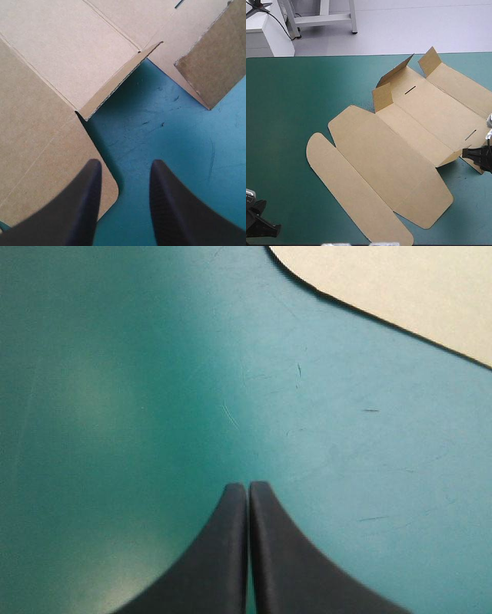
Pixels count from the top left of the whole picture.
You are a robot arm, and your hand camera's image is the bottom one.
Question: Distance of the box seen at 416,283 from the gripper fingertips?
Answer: Around 8.6 inches to the box seen at 416,283.

